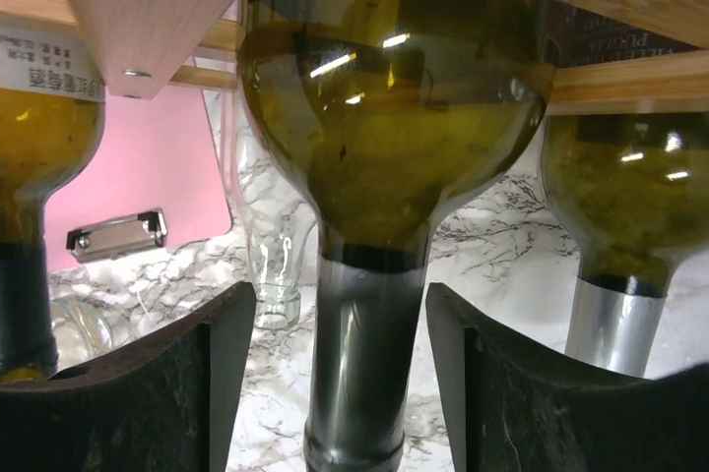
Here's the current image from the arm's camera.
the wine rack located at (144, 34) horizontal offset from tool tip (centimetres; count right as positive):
-4.1
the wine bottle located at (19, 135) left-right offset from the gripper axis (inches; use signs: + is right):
-4.2
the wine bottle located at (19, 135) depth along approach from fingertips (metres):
0.035
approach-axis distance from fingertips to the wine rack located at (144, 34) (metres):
0.011
